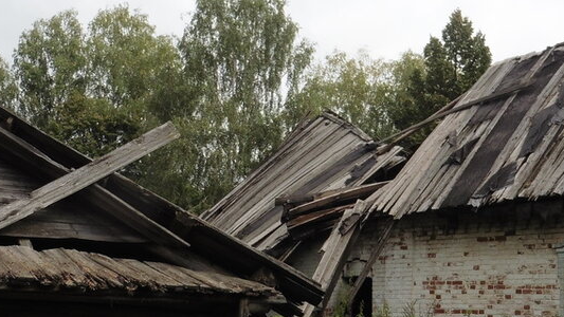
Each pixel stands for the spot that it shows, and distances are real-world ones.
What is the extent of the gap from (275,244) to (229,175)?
14.8 metres

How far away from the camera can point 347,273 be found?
1494 centimetres

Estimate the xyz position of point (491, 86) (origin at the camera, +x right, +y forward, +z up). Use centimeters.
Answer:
(429, 1593, 148)

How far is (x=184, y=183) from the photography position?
30.5 metres

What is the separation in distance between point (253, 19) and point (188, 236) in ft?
79.0

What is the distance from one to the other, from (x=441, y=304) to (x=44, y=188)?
25.3 ft

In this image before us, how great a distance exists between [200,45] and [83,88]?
706 cm

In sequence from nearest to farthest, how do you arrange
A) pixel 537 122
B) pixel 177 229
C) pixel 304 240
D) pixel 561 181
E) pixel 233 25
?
pixel 177 229
pixel 561 181
pixel 537 122
pixel 304 240
pixel 233 25

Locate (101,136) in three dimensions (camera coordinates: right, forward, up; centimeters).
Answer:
(-752, 3365, 91)

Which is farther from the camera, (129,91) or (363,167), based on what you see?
(129,91)

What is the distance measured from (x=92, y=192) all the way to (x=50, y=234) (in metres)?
0.57

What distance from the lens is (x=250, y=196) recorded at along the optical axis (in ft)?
63.7

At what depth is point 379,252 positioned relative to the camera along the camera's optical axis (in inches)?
563

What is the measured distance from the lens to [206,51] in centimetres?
3135

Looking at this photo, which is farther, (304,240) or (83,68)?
(83,68)

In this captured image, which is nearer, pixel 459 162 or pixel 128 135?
pixel 459 162

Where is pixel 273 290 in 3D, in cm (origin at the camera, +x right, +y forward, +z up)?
(-7, 750, -125)

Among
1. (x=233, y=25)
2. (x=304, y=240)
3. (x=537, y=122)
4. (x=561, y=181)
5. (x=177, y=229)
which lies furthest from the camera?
(x=233, y=25)

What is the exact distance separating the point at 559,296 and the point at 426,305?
2552mm

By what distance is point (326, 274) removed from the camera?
1391cm

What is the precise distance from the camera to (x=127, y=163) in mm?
7983

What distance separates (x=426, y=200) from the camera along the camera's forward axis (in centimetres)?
1299

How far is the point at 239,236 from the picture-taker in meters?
17.4
